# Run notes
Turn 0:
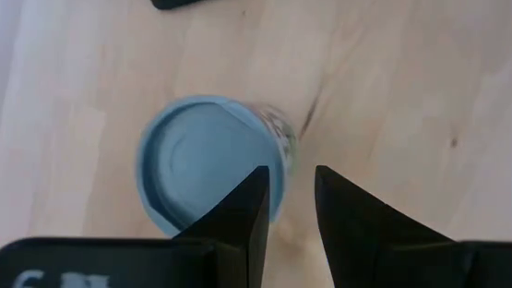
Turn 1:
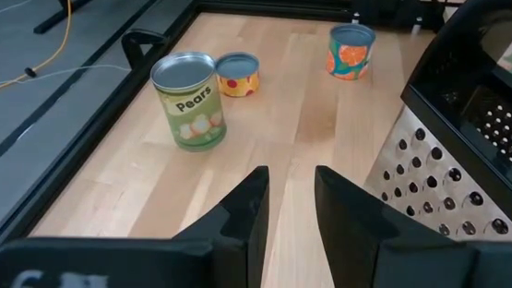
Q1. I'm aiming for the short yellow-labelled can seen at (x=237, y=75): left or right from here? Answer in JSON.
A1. {"value": "left"}

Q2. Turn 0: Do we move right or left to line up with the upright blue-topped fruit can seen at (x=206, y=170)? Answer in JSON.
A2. {"value": "left"}

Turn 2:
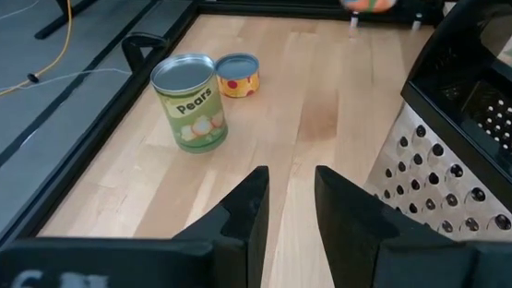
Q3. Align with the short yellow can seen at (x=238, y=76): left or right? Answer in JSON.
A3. {"value": "left"}

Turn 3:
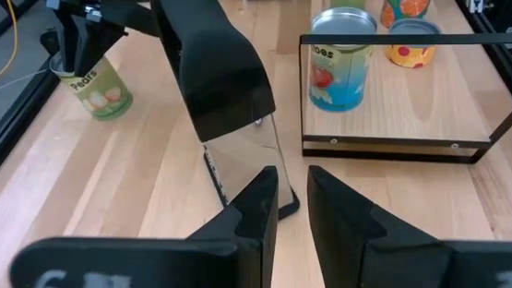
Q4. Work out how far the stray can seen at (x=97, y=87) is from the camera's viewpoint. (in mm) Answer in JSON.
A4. {"value_mm": 409}

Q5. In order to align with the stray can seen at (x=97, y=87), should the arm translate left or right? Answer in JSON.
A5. {"value": "left"}

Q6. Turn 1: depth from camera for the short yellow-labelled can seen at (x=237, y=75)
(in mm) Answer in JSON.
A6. {"value_mm": 408}

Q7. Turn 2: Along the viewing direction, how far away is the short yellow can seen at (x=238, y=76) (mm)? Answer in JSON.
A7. {"value_mm": 408}

